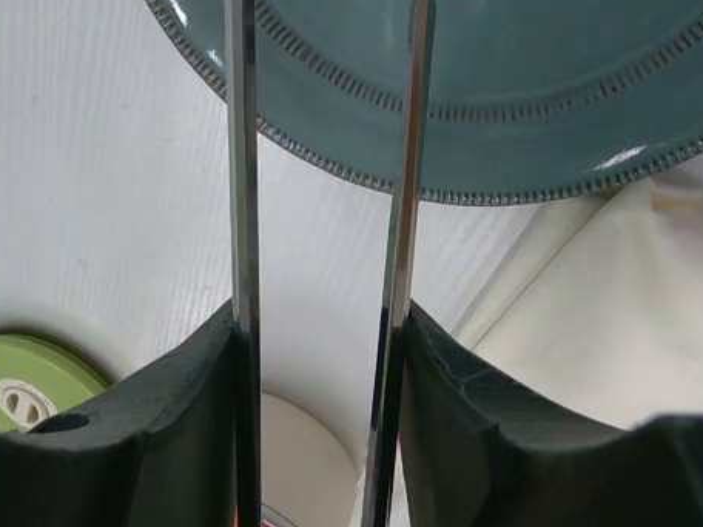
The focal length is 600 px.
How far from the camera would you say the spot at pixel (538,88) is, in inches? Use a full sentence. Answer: The spot at pixel (538,88) appears at a camera distance of 7.3 inches.
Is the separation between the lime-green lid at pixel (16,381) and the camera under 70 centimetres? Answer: yes
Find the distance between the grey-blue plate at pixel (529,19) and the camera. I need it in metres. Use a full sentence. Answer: The grey-blue plate at pixel (529,19) has a depth from the camera of 0.175 metres.
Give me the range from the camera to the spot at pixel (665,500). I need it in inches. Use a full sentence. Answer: Measured from the camera, the spot at pixel (665,500) is 1.4 inches away.
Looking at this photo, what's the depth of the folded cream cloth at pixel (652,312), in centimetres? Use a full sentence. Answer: The folded cream cloth at pixel (652,312) sits 20.6 centimetres from the camera.
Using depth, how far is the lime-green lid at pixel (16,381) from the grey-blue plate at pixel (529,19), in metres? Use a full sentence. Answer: The vector from the lime-green lid at pixel (16,381) to the grey-blue plate at pixel (529,19) has a length of 0.324 metres.
